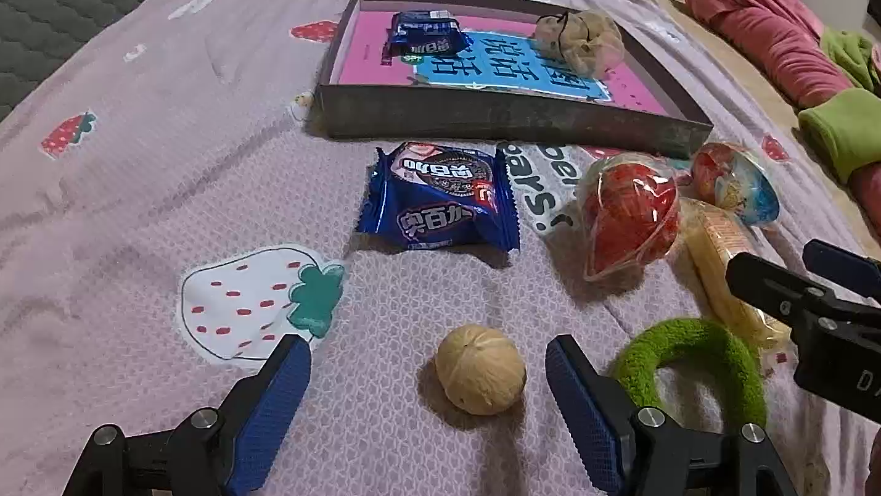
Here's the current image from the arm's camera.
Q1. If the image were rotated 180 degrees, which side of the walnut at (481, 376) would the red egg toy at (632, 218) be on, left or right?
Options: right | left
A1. left

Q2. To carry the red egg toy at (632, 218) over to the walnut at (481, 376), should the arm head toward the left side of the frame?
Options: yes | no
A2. yes

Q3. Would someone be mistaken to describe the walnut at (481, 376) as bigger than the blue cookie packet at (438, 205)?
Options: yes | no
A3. yes

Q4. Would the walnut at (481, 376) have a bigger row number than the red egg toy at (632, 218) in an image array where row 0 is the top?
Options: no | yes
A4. yes

